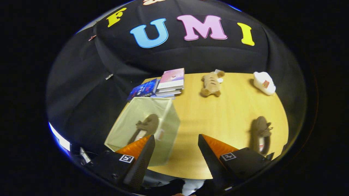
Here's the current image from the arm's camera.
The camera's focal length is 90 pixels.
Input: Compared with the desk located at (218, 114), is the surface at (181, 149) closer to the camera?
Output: yes
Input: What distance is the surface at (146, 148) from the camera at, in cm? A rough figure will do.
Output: 10cm
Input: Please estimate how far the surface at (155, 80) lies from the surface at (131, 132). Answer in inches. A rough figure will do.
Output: 19in
